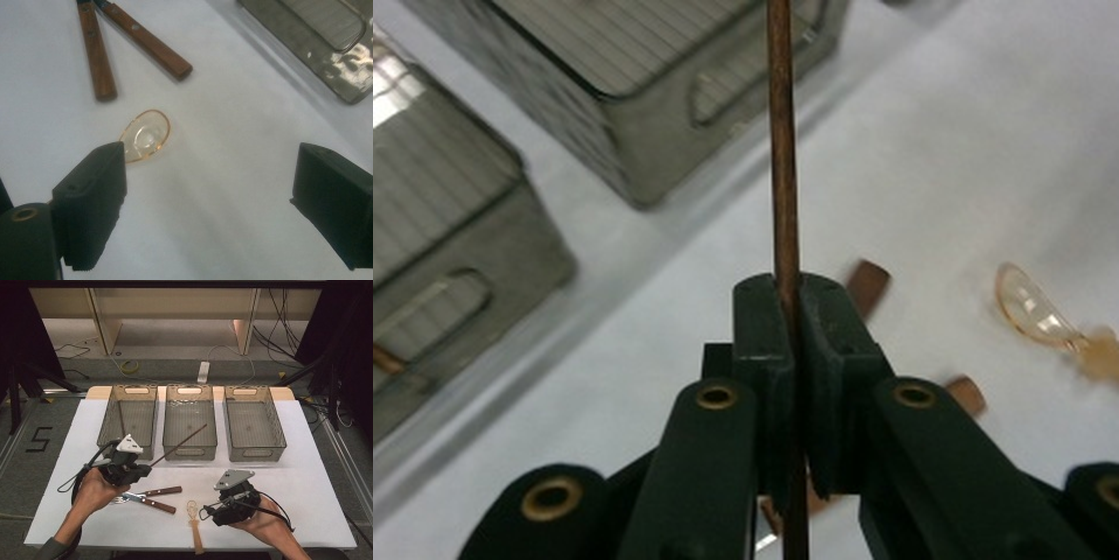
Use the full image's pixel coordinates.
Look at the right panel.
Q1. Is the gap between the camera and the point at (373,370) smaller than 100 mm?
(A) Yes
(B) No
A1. (B) No

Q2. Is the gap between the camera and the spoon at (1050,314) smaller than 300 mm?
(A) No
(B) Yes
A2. (B) Yes

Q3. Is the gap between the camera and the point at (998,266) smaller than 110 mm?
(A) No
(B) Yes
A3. (A) No

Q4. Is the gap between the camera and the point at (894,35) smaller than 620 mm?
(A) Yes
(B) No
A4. (A) Yes

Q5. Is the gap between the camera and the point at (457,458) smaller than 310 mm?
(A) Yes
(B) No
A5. (A) Yes

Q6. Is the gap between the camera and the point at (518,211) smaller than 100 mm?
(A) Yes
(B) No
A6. (B) No

